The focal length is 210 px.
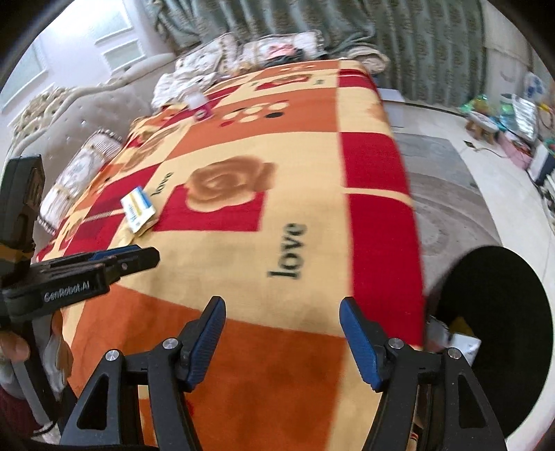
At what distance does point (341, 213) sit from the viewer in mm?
184

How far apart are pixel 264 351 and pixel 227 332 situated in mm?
33

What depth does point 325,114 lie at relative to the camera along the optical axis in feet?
1.000

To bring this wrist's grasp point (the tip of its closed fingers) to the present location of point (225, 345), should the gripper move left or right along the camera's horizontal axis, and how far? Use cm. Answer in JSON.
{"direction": "left", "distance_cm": 4.1}

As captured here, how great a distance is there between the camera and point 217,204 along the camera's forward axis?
0.235 m

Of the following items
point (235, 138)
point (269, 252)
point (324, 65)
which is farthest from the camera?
point (324, 65)

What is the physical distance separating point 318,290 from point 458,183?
3.519 ft

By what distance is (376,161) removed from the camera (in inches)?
8.34

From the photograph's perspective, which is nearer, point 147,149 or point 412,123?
point 147,149

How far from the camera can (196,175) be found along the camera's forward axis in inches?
11.30

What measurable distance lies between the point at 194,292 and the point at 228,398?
96 mm

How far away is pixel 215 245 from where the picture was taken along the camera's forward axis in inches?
7.86

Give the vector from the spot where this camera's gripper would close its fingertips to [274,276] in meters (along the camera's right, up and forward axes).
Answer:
(-0.005, 0.013, 0.037)

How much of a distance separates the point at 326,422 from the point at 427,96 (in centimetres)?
225.5

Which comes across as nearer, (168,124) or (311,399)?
(311,399)

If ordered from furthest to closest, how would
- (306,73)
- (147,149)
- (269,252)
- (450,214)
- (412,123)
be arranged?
(412,123) > (450,214) > (306,73) > (147,149) > (269,252)

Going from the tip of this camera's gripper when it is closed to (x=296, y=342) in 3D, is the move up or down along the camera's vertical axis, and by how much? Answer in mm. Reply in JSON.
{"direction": "down", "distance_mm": 28}

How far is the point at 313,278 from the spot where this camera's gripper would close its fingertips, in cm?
4.0

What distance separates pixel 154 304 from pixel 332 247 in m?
0.174

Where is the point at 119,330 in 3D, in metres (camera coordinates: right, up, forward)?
(-0.173, -0.091, 0.171)

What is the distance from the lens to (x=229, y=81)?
2.462ft

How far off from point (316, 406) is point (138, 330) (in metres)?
0.174

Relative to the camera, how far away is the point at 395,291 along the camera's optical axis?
0.136 meters

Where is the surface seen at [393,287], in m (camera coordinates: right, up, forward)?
(0.083, -0.030, 0.138)

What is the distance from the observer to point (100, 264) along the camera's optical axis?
0.110 m

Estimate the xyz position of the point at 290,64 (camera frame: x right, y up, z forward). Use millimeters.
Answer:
(54, 844, 724)

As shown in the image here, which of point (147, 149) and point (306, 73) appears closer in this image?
point (147, 149)
